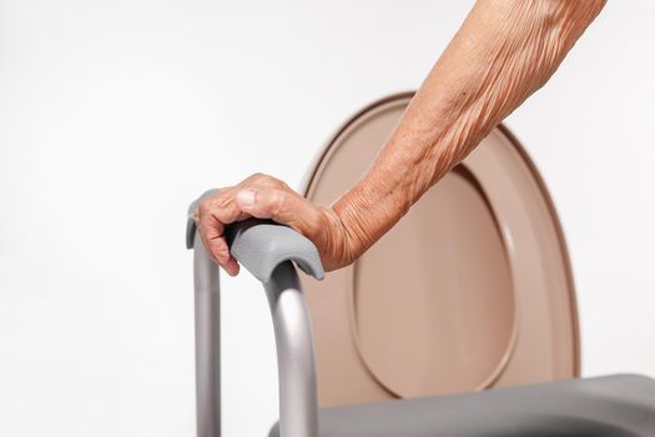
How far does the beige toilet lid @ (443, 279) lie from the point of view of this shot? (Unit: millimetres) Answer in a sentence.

The beige toilet lid @ (443, 279) is at a depth of 1648 millimetres.

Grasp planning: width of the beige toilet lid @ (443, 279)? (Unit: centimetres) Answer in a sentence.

The span of the beige toilet lid @ (443, 279) from edge to edge is 36.5 centimetres.

